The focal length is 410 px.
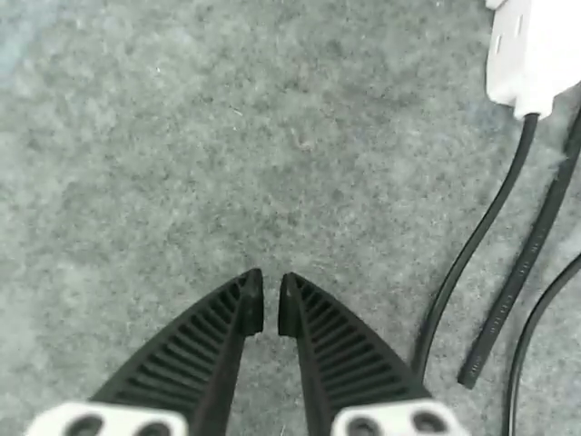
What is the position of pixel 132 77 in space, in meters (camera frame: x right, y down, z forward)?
(-0.052, -0.045, 0.138)

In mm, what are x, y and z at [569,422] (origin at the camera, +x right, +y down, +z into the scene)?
(99, 73, 142)

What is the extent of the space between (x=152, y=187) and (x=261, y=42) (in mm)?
62

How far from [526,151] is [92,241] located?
143 mm

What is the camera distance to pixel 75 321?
131mm

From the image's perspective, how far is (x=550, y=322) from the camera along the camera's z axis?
145mm

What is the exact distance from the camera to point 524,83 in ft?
0.441

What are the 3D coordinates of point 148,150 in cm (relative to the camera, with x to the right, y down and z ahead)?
(-4.6, -2.1, 13.7)

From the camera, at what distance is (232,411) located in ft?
0.437

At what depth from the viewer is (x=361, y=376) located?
0.288 ft

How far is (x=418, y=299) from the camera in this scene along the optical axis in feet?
0.466

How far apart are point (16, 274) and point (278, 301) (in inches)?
3.26

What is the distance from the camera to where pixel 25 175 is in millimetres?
132

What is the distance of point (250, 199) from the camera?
0.456 ft

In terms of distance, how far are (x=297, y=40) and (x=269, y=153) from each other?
0.136 feet

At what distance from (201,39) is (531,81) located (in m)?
0.109

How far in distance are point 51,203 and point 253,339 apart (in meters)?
0.078

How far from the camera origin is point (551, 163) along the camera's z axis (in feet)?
0.486
